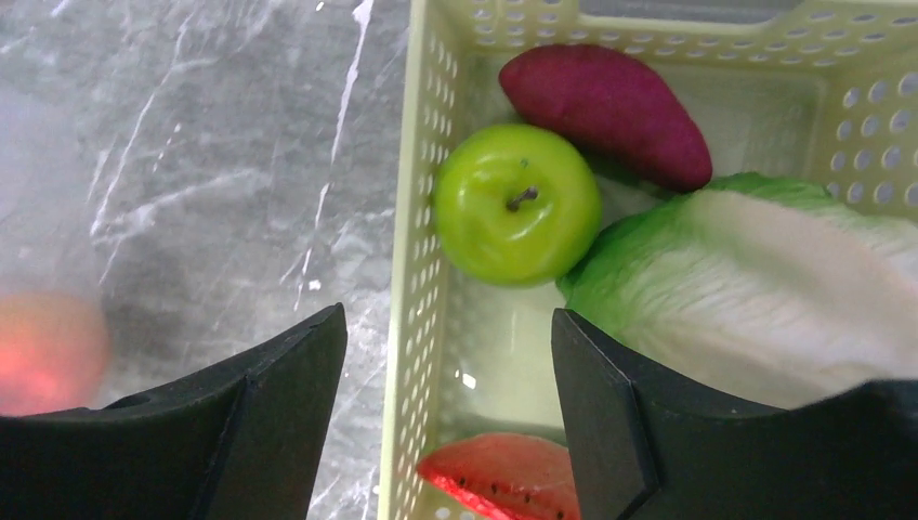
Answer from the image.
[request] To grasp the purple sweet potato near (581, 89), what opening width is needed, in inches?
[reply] 1.8
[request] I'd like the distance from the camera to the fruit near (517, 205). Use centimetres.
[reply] 19.8
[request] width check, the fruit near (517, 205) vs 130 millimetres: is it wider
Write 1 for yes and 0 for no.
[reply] 0
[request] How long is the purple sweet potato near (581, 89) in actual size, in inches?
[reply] 4.1
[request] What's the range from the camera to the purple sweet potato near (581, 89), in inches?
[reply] 8.5
